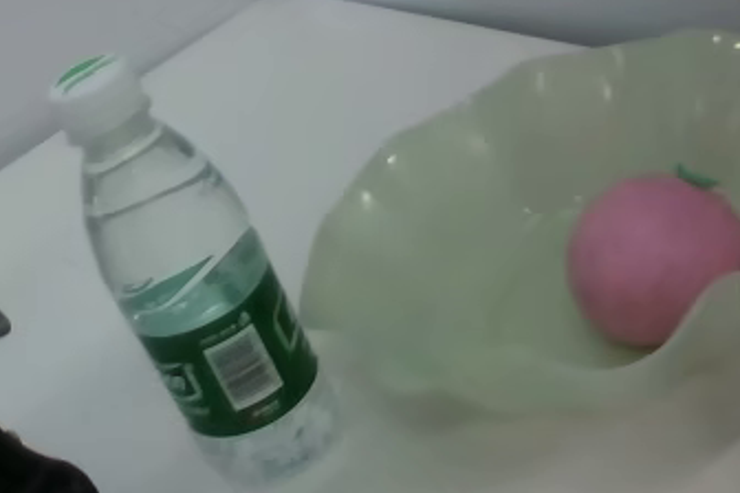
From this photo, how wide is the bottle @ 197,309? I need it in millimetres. About 59 mm.
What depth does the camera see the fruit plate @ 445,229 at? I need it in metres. About 0.58 m.
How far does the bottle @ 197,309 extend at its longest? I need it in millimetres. About 182 mm.
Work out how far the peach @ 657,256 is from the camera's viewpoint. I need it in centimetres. About 46 cm.
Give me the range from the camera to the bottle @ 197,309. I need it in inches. About 19 in.
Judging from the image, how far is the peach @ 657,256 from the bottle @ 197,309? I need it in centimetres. About 16 cm.
